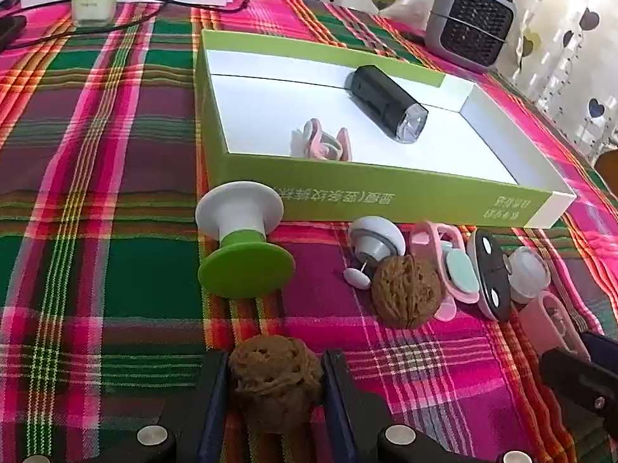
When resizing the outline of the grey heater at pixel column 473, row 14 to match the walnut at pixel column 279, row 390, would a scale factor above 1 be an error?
yes

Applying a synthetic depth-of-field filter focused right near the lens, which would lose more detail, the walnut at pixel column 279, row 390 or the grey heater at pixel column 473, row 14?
the grey heater

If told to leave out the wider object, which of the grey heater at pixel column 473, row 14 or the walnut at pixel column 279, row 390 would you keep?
the walnut

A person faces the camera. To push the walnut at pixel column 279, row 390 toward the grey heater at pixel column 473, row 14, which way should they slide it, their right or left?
left

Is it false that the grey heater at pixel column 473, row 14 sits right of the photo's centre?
no

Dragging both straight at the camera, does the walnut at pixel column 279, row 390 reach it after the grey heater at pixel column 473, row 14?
no

